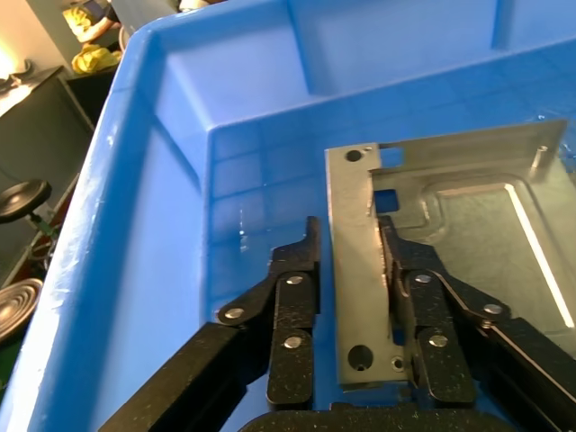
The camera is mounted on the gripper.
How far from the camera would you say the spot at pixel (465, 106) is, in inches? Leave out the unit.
10.4
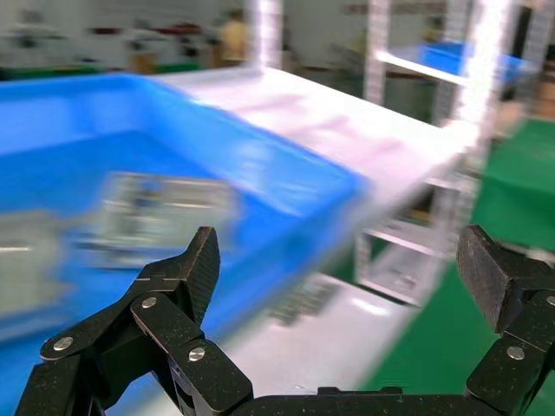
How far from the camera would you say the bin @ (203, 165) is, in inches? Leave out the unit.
17.7
